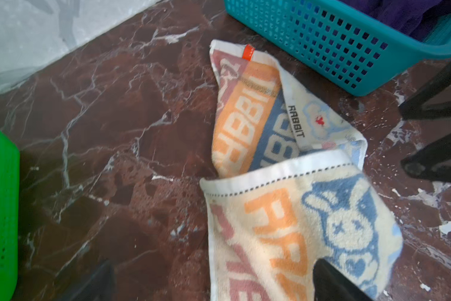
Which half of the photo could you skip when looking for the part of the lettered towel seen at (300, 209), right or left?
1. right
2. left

2

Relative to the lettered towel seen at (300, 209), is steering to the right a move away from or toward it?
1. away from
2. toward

2

